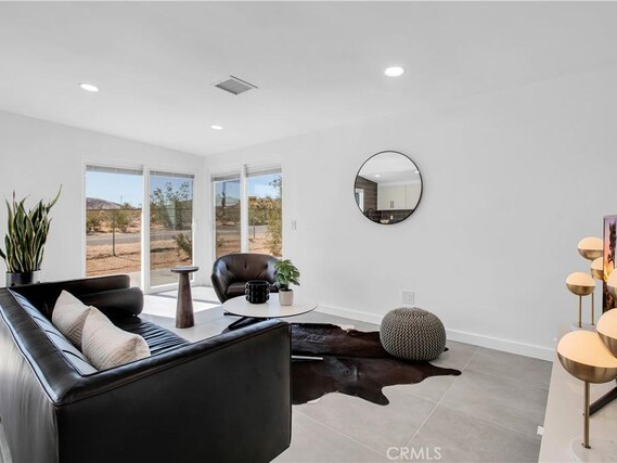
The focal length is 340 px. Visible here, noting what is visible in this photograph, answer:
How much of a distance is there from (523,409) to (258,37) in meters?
2.93

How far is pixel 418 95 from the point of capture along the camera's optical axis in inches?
126

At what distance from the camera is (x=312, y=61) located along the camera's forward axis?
8.46ft

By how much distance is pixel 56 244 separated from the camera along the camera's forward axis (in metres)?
4.20

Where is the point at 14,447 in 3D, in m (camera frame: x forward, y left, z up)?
(1.21, 1.09, -0.80)

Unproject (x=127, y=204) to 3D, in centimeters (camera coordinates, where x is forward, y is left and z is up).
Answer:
(506, 278, 42)

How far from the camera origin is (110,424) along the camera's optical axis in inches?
33.6

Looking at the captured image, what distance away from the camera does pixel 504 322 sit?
3069 millimetres

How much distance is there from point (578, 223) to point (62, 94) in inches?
192

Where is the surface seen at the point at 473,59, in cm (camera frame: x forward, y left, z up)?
(251, -121, 127)

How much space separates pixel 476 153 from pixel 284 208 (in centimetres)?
250

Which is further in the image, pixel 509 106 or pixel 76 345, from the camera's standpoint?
pixel 509 106

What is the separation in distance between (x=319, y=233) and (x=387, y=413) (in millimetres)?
2569

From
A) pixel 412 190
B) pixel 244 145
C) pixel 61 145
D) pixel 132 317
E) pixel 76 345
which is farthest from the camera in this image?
pixel 244 145

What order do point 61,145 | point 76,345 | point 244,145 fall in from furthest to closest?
point 244,145 > point 61,145 > point 76,345

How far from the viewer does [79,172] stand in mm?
4416

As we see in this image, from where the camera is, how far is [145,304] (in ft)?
14.9

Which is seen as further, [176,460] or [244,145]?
[244,145]

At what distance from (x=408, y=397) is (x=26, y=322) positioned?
2.13 metres

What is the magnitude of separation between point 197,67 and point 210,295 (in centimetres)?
344

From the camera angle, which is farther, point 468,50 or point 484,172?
point 484,172

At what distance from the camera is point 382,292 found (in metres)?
3.81

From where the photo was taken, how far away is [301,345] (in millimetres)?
3068
